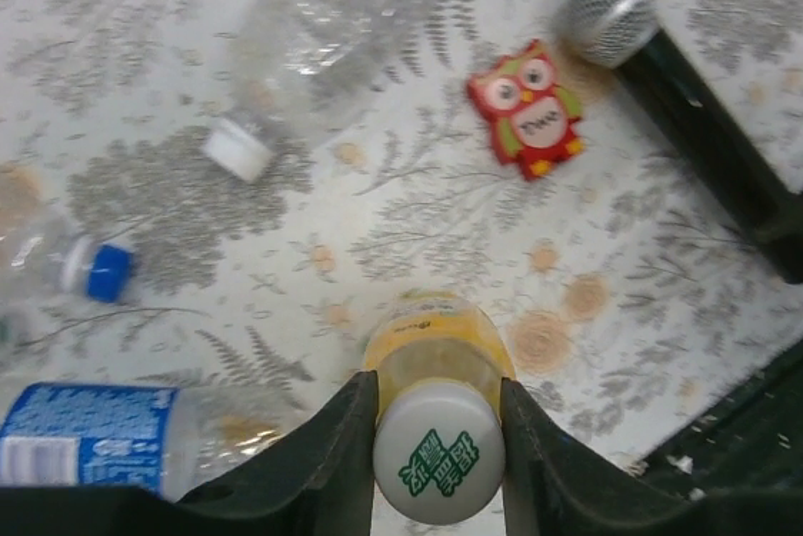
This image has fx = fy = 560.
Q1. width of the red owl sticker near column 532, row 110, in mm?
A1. 52 millimeters

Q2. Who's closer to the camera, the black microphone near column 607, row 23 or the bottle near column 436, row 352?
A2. the bottle

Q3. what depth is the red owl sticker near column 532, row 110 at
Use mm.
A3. 321 millimeters

